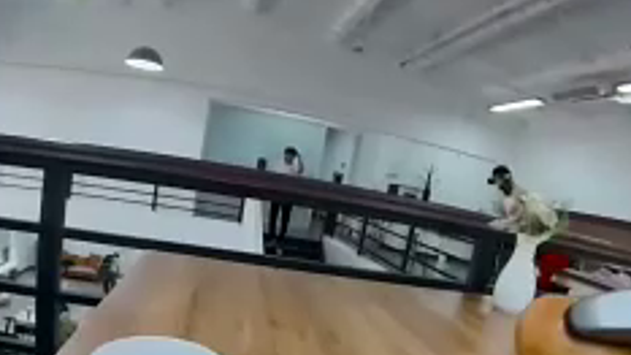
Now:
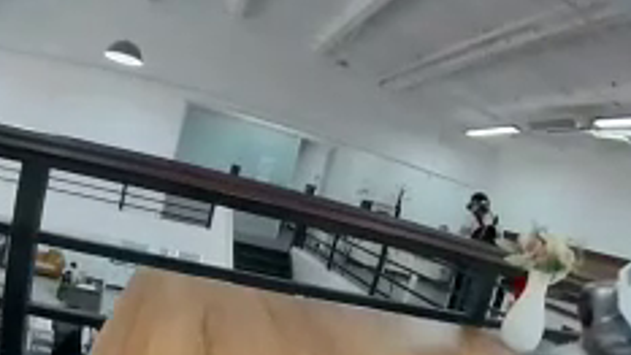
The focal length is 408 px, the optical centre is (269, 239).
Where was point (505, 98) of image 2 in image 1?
[526, 71]
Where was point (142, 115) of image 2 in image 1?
[167, 117]
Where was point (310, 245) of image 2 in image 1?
[340, 232]
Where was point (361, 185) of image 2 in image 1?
[389, 169]
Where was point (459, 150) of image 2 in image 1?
[485, 127]
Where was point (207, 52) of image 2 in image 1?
[225, 51]
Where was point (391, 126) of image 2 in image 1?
[413, 107]
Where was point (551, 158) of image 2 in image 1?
[579, 128]
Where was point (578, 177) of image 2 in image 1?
[608, 145]
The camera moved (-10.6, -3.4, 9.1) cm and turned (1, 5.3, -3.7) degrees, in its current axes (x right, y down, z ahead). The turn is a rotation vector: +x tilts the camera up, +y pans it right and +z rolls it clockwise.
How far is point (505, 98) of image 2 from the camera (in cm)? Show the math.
Same point in image 1: (526, 71)
Lens distortion: too large to triangulate
Depth ≈ 555.3 cm
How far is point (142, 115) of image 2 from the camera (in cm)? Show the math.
Same point in image 1: (167, 117)
Lens distortion: small
Without the rotation = (167, 117) rotated by (-1, -5.3, 3.7) degrees = (135, 114)
Parallax in x = 135 − 142 = -7 px, too small to triangulate
Depth ≈ 595.6 cm
